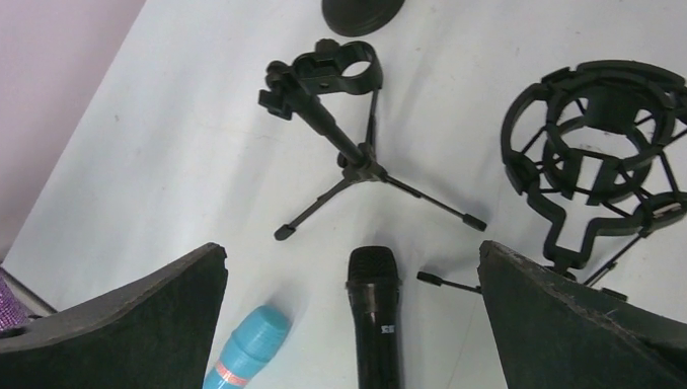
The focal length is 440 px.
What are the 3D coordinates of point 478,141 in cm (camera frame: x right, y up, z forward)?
(13.0, 5.1, 41.6)

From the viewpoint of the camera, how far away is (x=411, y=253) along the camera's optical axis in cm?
40.8

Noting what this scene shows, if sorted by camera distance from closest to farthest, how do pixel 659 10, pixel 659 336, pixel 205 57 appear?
pixel 659 336 < pixel 659 10 < pixel 205 57

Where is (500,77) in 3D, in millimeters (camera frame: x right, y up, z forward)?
(155, 116, 429)

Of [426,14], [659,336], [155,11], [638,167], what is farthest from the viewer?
[155,11]

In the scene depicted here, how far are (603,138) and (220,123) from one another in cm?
43.7

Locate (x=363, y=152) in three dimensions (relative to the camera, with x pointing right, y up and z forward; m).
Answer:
(0.019, 0.040, 0.413)

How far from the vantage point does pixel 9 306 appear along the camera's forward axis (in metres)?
0.323

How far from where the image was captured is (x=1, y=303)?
0.316 metres

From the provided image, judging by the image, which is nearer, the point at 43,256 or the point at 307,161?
the point at 307,161

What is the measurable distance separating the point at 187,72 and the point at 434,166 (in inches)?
15.90

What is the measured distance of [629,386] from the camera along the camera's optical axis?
0.068 meters

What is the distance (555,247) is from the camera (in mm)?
189

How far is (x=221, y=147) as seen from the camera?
0.557 m

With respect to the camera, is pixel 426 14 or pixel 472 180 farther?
pixel 426 14

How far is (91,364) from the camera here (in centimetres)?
7.3

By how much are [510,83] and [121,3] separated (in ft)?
2.273

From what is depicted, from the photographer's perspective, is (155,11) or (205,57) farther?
(155,11)

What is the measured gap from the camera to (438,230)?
40.5 centimetres

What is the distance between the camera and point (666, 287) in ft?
1.040

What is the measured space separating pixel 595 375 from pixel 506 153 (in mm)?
153

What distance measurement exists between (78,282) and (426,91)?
0.514 metres

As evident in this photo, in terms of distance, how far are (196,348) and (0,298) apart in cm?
28.8
